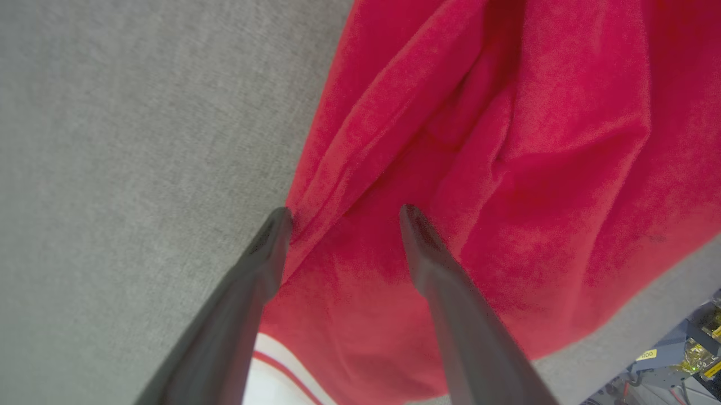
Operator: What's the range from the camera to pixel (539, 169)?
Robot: 11.0 centimetres
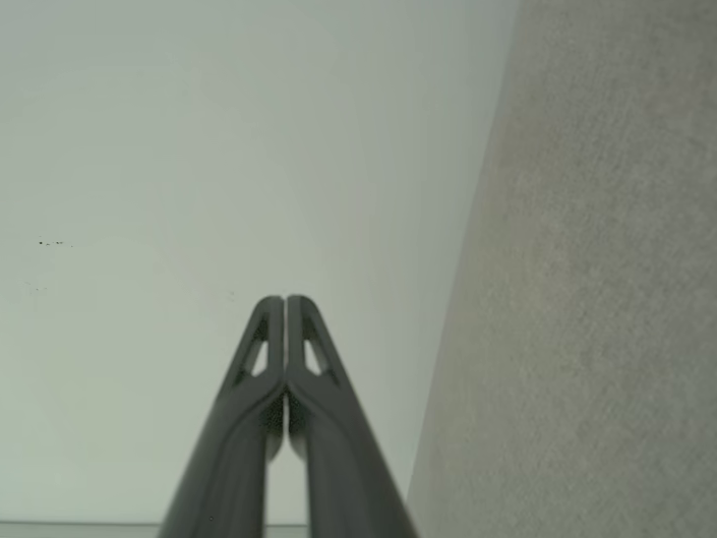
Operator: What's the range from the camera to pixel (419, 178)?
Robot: 54.5 centimetres
